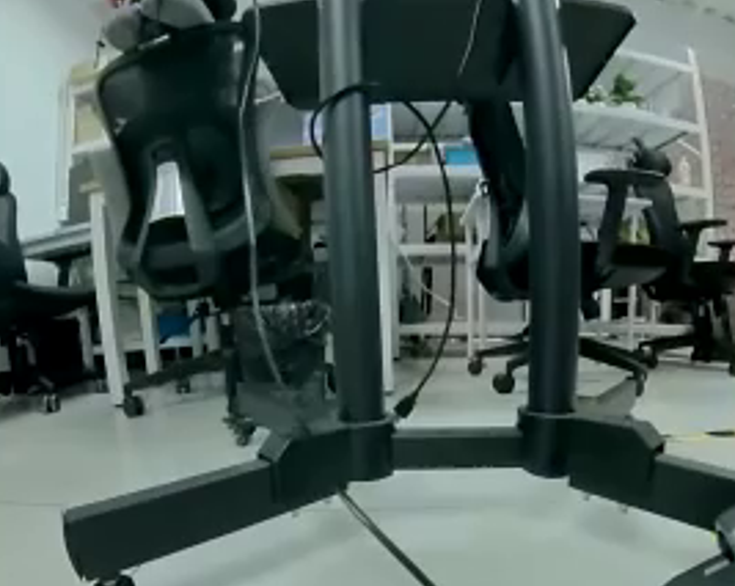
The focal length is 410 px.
The distance from the camera to the point at x=290, y=237 is 1229 mm.
The point at x=670, y=204 and the point at x=403, y=455 sit about 2079 mm from each other.
From the look of it, the point at x=403, y=455 is 391 mm from the camera.
Relative to the point at x=573, y=422, the point at x=670, y=204 is further back by 1434 mm.
Between the point at x=111, y=584 and the point at x=629, y=458, the one closer to the camera is the point at x=111, y=584.
In the real scene, the point at x=629, y=458 and the point at x=290, y=237 are separated by 1070 mm, point to point.
